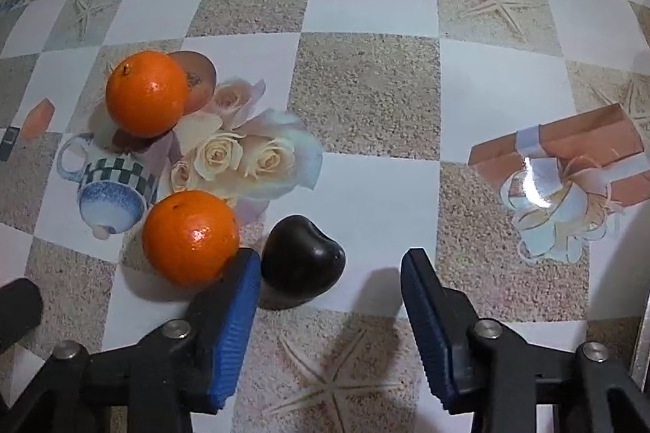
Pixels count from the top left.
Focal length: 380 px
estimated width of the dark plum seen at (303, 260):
2.7 centimetres
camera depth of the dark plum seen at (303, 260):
11.8 centimetres
